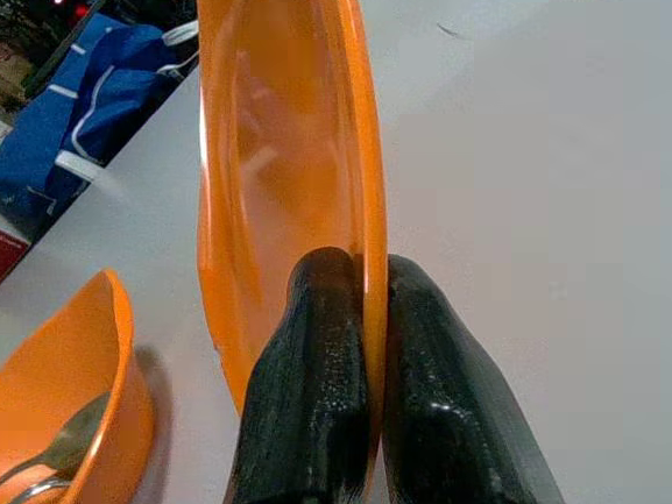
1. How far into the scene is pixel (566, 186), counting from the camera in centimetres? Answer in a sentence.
From the viewpoint of this photo, pixel (566, 186) is 18.3 centimetres away.
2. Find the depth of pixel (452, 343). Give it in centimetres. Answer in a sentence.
The scene depth at pixel (452, 343) is 6.6 centimetres.
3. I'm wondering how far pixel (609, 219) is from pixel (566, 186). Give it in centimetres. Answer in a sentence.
Measured point to point, pixel (566, 186) and pixel (609, 219) are 2.3 centimetres apart.
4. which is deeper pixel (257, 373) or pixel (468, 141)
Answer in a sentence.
In terms of distance to the camera, between pixel (257, 373) and pixel (468, 141) the larger belongs to pixel (468, 141).
